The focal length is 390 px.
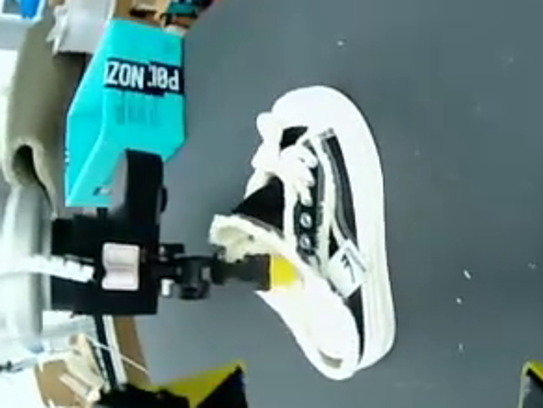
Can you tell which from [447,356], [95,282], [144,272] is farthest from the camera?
[447,356]

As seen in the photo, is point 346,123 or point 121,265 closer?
point 121,265

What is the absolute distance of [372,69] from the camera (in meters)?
0.344

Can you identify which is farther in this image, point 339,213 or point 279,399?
point 279,399

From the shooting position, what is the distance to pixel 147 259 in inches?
9.86

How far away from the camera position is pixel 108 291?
0.766 feet

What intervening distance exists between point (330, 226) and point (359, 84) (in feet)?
0.472

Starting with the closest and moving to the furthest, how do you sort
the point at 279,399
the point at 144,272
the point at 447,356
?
the point at 144,272 → the point at 447,356 → the point at 279,399

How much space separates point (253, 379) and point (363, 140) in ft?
1.139

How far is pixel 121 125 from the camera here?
0.556 m

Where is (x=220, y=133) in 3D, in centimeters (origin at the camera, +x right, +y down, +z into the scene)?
(-7.5, -9.8, 54.5)

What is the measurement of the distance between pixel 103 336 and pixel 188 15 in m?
1.503

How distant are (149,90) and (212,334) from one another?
391 mm

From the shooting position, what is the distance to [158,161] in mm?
266

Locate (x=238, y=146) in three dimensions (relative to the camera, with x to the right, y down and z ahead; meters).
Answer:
(-0.044, -0.074, 0.506)

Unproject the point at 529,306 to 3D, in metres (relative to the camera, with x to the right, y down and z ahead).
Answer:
(0.182, 0.075, 0.229)

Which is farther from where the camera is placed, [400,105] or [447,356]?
[400,105]

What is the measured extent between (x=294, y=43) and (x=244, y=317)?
34.4cm

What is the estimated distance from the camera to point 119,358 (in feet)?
4.389

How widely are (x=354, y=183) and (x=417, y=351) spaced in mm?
155

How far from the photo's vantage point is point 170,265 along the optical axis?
0.859 feet

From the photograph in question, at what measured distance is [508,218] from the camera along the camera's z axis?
0.245m

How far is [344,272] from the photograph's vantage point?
30.1cm
